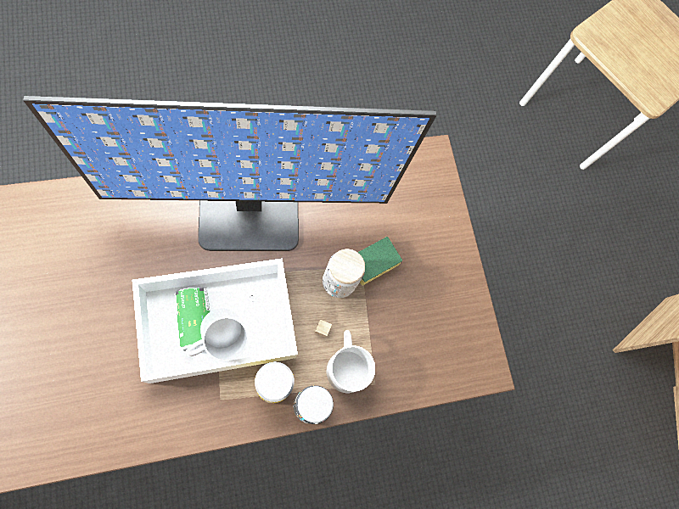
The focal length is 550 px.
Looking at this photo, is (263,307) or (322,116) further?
(263,307)

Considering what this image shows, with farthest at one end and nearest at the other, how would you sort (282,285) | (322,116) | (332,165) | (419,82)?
(419,82)
(282,285)
(332,165)
(322,116)

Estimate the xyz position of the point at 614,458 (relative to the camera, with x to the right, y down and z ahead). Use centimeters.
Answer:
(101.8, 75.7, 204.9)

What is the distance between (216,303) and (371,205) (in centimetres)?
41.7

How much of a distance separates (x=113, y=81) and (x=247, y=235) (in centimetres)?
138.9

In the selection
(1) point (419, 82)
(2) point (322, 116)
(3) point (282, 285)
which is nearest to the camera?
(2) point (322, 116)

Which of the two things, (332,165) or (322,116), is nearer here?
(322,116)

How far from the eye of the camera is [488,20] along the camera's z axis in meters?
2.54

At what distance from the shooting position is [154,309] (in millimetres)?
1157

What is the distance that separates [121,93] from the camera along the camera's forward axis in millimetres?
2213

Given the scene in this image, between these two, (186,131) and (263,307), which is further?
(263,307)

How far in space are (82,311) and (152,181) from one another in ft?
1.07

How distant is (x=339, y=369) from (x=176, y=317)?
1.178 feet

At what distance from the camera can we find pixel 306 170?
1015mm

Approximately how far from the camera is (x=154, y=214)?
1.22 m

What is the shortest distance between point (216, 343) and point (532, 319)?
57.69 inches

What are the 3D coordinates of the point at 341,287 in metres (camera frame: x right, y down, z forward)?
(0.004, 0.066, 1.114)

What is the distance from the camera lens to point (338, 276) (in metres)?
1.09

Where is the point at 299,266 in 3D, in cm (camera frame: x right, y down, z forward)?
(-8.9, 2.7, 122.6)

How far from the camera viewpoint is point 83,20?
2.28 m

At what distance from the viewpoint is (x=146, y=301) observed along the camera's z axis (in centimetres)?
115.6

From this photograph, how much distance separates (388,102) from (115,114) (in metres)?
1.70

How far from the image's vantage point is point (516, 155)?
7.746 ft
